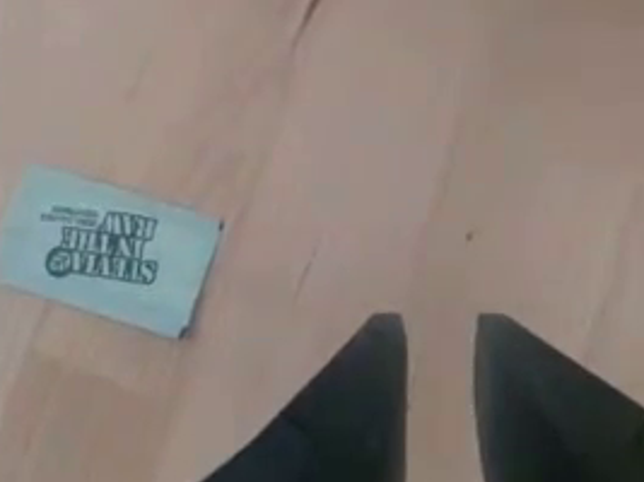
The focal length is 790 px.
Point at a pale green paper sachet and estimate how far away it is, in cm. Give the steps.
Pixel: (104, 251)
Edges: (84, 310), (123, 191)
Span in pixels = sqrt((123 - 84)^2 + (310 - 191)^2) = 125 px
Real span ≈ 3.5 cm
Depth = focal length * real span / span in pixels = 790 * 3.5 / 125 = 22.1 cm
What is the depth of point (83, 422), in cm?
21.5
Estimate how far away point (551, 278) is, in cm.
20.5
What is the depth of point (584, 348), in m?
0.201
